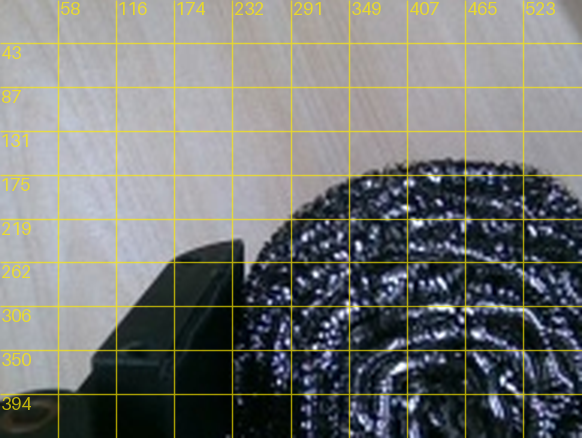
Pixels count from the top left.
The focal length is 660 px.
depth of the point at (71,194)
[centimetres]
Around 18.8 cm
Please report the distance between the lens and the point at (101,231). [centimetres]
Around 18.5 cm
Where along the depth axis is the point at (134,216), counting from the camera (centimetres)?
Around 18.4 cm
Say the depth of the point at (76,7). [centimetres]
Around 20.0 cm
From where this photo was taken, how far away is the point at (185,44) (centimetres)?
Around 19.3 cm
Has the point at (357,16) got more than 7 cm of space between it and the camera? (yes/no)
Yes
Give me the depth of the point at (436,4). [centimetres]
Around 18.3 cm
